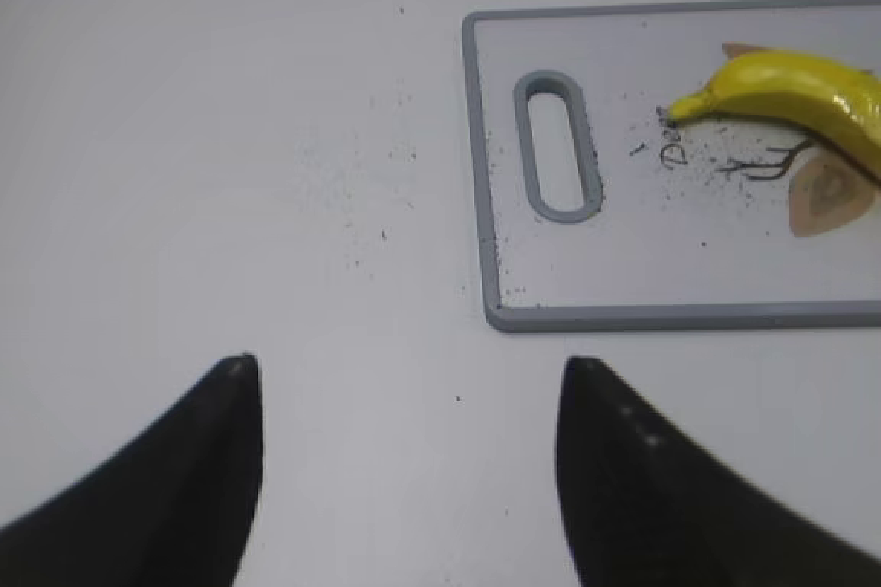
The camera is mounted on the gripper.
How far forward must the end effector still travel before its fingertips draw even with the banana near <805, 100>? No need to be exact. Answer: 0.30 m
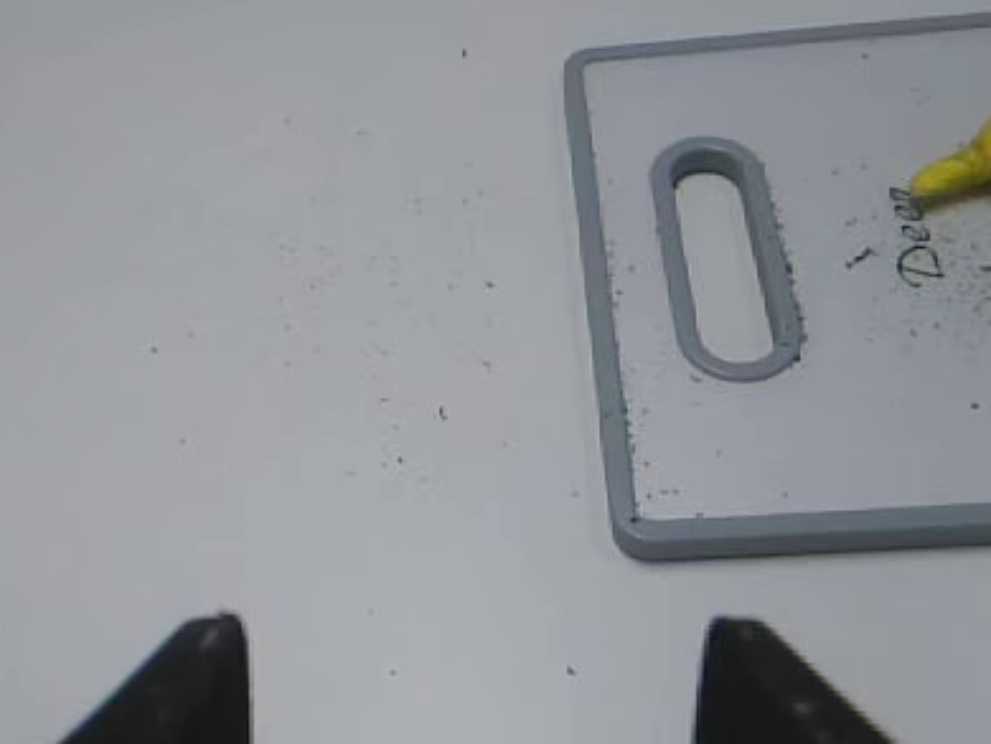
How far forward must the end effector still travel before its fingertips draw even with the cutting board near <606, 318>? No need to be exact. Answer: 0.30 m
